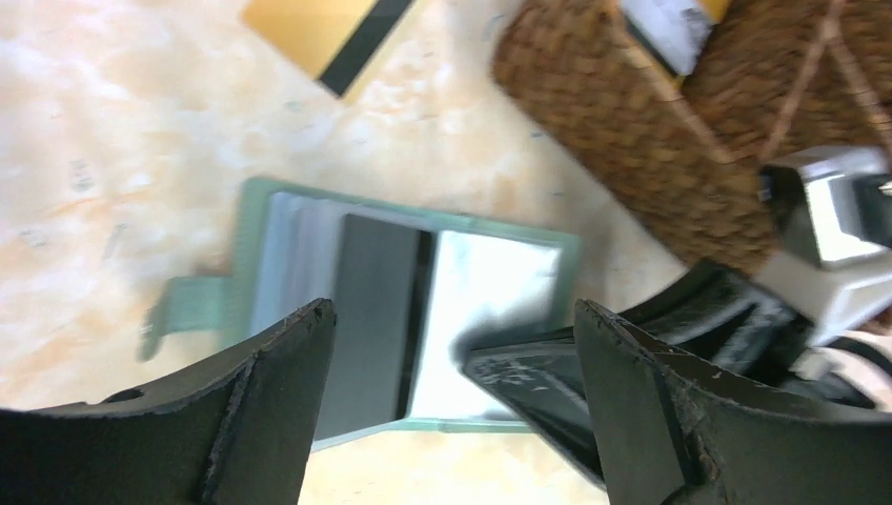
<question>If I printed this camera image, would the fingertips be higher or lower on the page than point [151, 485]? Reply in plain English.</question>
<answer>The fingertips are higher in the camera image.</answer>
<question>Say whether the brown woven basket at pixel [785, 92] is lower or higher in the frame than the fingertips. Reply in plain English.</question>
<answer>The brown woven basket at pixel [785, 92] is higher in the frame.</answer>
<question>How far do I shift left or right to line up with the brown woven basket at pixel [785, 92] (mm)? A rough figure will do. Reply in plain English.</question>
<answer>It comes to 155 millimeters to the right.</answer>
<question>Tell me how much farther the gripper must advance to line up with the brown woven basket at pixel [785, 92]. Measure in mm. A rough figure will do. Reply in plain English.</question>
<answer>Around 112 millimeters to go.</answer>
